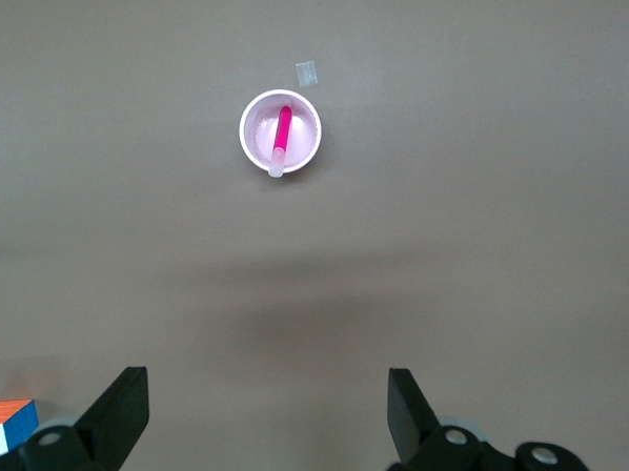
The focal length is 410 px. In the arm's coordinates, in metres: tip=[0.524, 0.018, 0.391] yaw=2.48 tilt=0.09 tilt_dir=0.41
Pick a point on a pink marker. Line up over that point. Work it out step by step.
Pink marker: pixel (277, 163)
Where the gripper would land: (300, 220)
Gap right in the picture ≈ -0.022 m
Gap up in the picture ≈ 0.079 m
Picture right, in the arm's axes = (cos(yaw), sin(yaw)) = (cos(2.48), sin(2.48)) = (-0.789, 0.614)
Picture up, in the arm's axes = (-sin(yaw), cos(yaw)) = (-0.614, -0.789)
Move = gap right × picture right + gap up × picture up = -0.022 × (-0.789, 0.614) + 0.079 × (-0.614, -0.789) = (-0.031, -0.076) m
Goal = tip + move = (0.524, 0.018) + (-0.031, -0.076) = (0.493, -0.058) m
Length of the move = √((-0.031)² + (-0.076)²) = 0.082 m
Lined up to begin with (within 0.02 m)? 0.082 ≥ 0.02, so no
